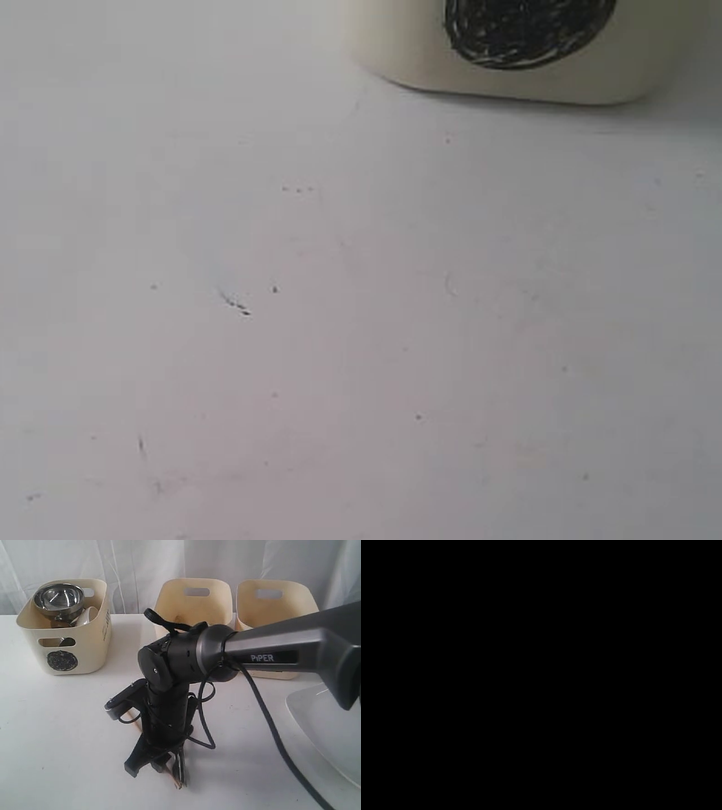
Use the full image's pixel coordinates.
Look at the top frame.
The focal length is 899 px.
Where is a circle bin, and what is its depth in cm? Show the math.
Position in the image: (510, 44)
Edge pixels: (352, 52), (682, 52)
Size in the image = 682 − 352 = 330 px
Physical size ≈ 14.1 cm
Depth = focal length × physical size ÷ size in the image = 899 × 14.1 ÷ 330 = 38.4 cm
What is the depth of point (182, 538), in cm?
24.9
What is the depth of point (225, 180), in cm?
36.0
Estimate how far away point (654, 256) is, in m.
0.34
